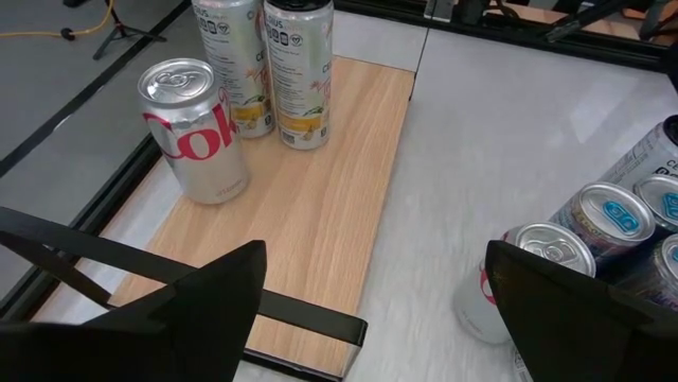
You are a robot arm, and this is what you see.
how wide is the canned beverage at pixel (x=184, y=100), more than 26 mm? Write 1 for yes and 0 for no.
1
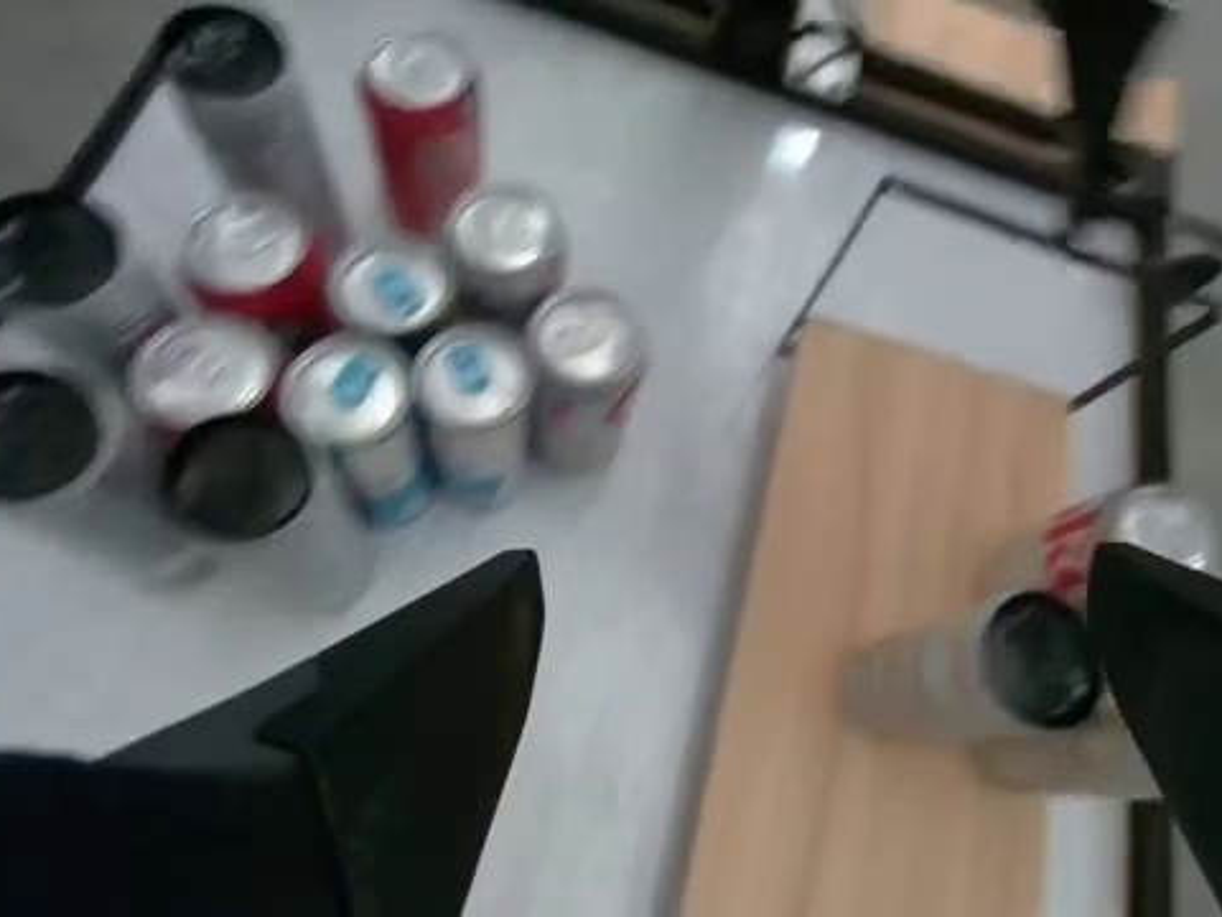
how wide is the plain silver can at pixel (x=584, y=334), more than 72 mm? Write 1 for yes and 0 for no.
0
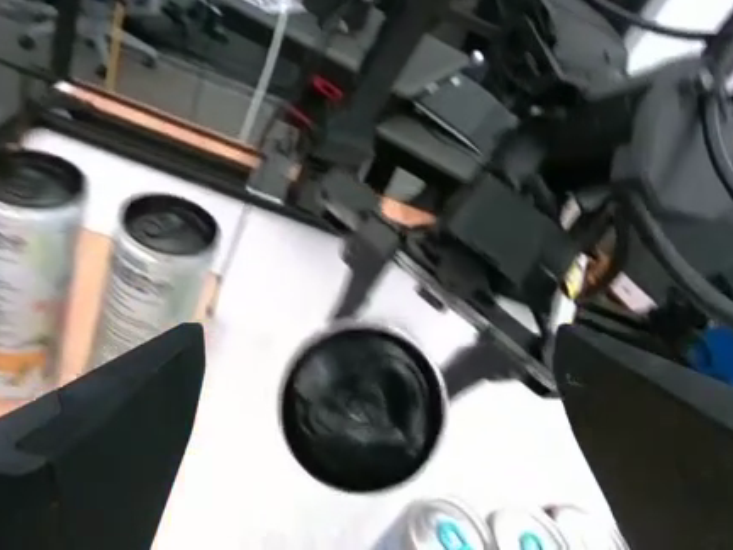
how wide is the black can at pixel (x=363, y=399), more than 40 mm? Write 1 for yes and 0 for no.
1
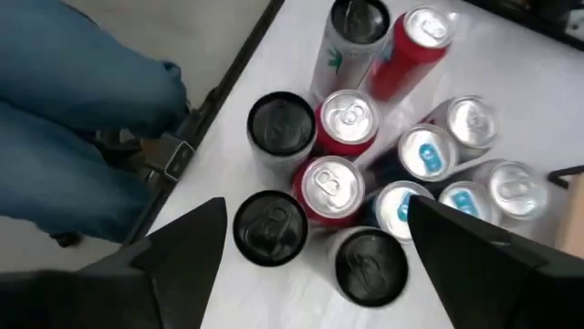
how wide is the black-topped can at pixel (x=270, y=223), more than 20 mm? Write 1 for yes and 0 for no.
1
